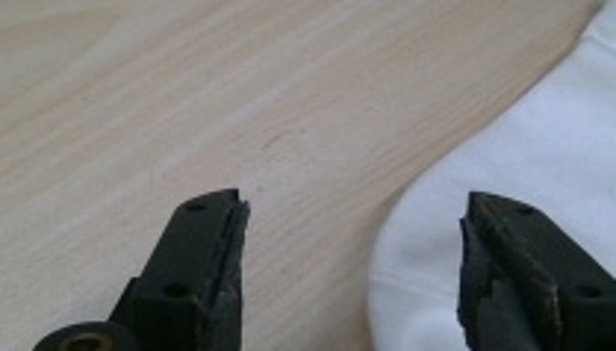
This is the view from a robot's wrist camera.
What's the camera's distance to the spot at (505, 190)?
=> Approximately 15.6 centimeters.
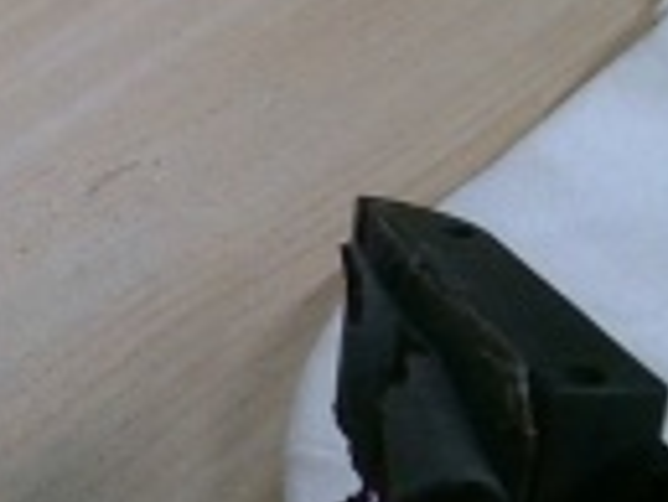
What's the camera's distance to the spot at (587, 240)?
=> Approximately 16.9 centimeters.
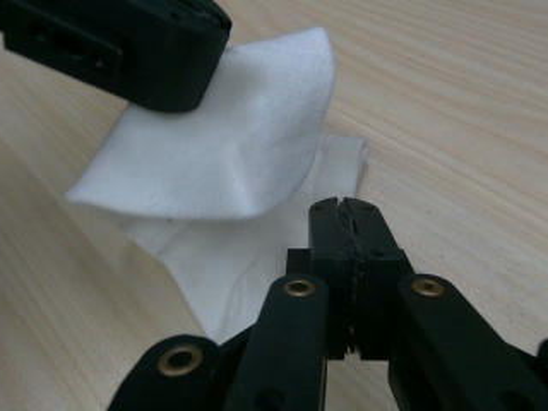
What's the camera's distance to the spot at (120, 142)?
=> Approximately 9.6 centimeters.
